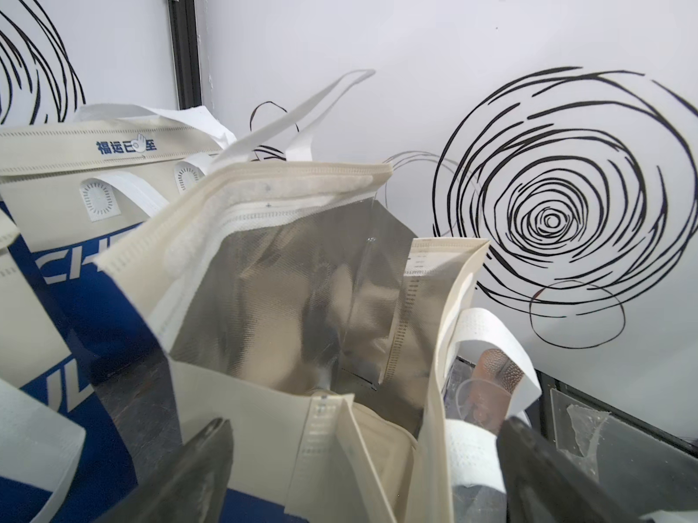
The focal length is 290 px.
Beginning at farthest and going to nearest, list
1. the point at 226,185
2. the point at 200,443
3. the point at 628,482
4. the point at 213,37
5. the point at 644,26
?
the point at 213,37 → the point at 628,482 → the point at 644,26 → the point at 226,185 → the point at 200,443

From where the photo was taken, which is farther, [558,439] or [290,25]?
[290,25]

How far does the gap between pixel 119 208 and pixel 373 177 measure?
25.4cm

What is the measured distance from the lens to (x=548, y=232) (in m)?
0.40

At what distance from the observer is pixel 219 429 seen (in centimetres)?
8.9

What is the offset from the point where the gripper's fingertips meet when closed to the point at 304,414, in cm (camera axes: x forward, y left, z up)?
(1.0, 2.0, 0.1)

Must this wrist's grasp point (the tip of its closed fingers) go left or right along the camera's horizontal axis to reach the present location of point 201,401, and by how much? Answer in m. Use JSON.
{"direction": "left", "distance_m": 0.057}

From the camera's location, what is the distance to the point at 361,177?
0.625 feet

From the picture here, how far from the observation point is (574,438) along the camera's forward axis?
39.2cm

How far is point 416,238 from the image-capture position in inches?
7.78

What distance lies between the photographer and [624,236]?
0.36 m

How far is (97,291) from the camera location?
29.7 cm

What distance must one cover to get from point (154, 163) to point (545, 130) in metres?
0.45

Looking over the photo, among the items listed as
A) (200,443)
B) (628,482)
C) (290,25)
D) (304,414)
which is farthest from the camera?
(290,25)

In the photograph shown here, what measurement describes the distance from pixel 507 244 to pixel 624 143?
0.17 metres

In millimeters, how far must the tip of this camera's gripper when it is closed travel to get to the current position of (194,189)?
101

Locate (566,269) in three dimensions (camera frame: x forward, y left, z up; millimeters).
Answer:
(408, -317, -12)

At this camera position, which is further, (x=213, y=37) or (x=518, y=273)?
(x=213, y=37)

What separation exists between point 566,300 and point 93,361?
0.62 m

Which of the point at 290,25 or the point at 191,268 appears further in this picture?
the point at 290,25

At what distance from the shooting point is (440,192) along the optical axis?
0.45m

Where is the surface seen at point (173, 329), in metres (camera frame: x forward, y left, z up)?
(0.106, 0.062, -0.023)

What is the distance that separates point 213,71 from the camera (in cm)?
56.5

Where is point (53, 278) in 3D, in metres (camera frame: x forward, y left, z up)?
(0.268, 0.256, -0.014)

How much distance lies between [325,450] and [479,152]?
408mm

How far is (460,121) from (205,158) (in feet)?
1.07

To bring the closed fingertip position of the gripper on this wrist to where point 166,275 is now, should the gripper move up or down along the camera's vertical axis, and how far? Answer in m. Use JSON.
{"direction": "up", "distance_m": 0.047}
